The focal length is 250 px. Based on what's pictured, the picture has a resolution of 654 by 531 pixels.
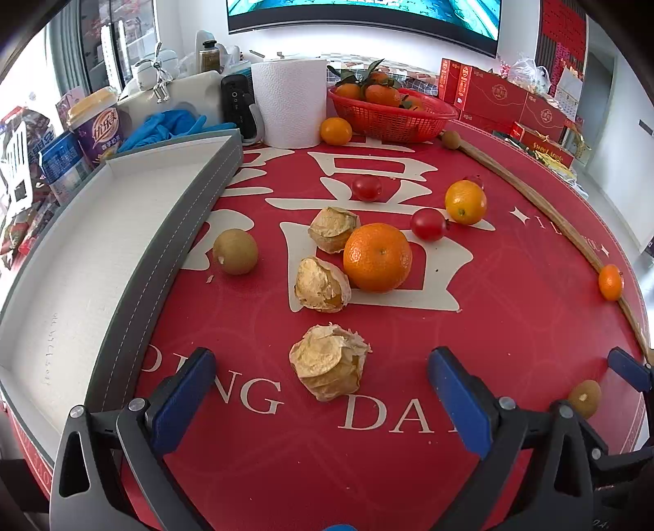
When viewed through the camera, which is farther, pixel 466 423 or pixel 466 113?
pixel 466 113

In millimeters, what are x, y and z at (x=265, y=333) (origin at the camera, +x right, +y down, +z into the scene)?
(-27, 26, 119)

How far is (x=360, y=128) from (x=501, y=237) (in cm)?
19.1

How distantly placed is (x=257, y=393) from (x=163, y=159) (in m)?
0.258

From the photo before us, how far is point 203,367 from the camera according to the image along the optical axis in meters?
0.094

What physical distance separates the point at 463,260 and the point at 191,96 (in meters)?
0.318

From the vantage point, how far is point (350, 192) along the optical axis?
0.188 meters

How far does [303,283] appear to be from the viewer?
0.113m

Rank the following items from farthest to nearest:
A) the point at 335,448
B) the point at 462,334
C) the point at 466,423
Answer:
the point at 462,334 → the point at 335,448 → the point at 466,423

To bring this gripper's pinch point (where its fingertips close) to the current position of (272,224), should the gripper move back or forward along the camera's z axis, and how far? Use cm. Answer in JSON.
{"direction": "forward", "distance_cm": 3.5}

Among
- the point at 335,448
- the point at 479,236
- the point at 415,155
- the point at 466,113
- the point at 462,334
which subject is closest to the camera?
the point at 335,448

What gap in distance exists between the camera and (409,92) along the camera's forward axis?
0.280m

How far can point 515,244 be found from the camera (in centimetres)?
15.8

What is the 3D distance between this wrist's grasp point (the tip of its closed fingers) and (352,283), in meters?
0.037

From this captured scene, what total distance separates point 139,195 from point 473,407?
0.299m

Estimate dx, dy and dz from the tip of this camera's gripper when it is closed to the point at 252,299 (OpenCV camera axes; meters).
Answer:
(-0.036, -0.024, 0.000)

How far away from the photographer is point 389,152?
0.235 metres

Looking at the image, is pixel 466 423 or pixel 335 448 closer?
pixel 466 423

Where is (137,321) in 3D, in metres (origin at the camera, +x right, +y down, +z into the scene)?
(-0.093, 0.021, 0.102)

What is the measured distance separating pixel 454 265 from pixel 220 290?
0.470 feet

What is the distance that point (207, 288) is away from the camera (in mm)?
135

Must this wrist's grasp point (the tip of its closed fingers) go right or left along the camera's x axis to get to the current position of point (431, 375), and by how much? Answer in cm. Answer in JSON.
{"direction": "right", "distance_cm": 5.1}

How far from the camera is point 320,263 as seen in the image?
0.113m

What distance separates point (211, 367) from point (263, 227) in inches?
3.86

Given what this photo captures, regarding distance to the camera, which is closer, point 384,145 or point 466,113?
point 384,145

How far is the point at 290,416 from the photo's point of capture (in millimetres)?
96

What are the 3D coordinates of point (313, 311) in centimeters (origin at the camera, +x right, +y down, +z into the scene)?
(-0.4, 1.7, 12.7)
